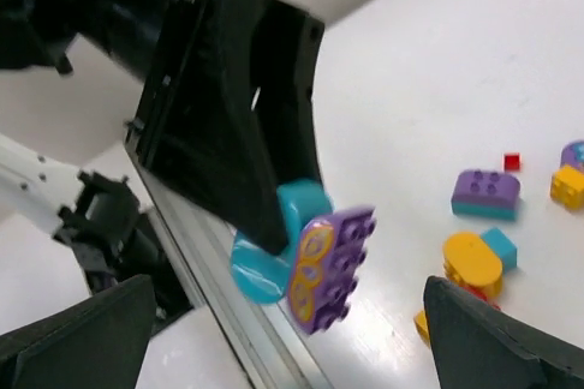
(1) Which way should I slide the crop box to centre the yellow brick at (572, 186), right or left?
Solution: right
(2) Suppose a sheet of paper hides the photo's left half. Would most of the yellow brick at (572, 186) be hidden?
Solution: no
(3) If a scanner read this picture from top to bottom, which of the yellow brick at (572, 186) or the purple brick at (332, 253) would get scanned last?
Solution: the purple brick
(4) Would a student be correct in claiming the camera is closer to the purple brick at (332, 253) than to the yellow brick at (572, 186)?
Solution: yes
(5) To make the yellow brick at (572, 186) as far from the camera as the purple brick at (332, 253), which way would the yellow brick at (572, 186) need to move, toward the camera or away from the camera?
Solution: toward the camera
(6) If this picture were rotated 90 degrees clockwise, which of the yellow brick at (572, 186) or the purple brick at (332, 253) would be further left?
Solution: the purple brick
